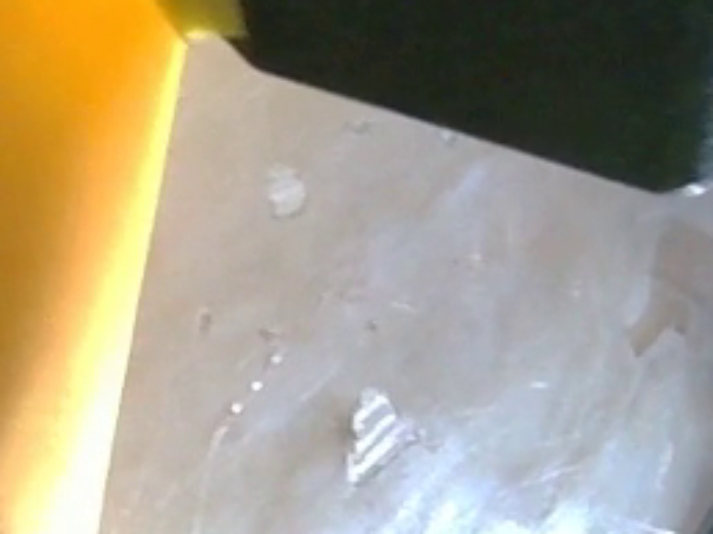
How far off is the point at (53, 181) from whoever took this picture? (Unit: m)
0.102m

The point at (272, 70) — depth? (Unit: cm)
7.9cm

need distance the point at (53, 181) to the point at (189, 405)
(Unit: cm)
3.5cm

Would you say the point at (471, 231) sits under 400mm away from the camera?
yes

